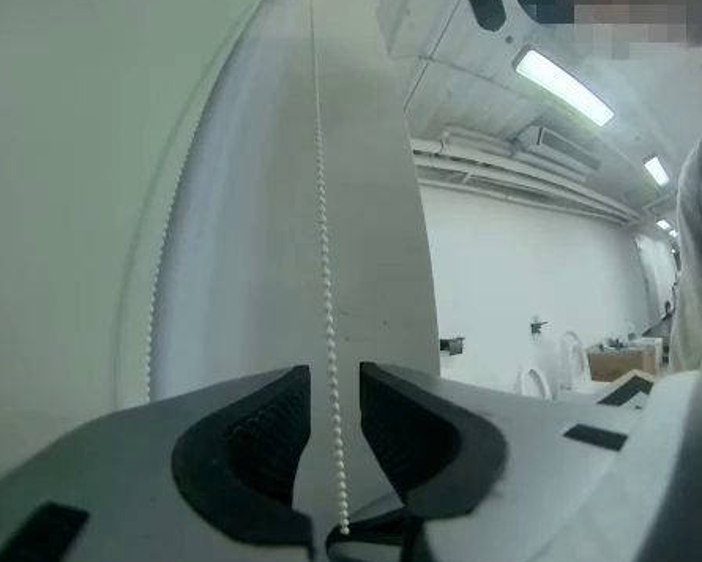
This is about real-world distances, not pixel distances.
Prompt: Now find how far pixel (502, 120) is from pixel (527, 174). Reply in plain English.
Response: Going straight from pixel (527, 174) to pixel (502, 120) covers 0.59 metres.

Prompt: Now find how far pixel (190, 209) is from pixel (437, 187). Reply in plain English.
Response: Going straight from pixel (437, 187) to pixel (190, 209) covers 2.30 metres.

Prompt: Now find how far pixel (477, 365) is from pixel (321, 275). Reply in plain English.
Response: Going straight from pixel (321, 275) to pixel (477, 365) covers 2.07 metres.

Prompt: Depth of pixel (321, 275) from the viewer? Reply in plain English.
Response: The distance between the lens and pixel (321, 275) is 0.18 metres.

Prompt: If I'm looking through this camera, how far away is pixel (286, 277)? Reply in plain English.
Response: The distance from the camera to pixel (286, 277) is 0.17 metres.

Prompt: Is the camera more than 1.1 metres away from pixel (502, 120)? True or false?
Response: True

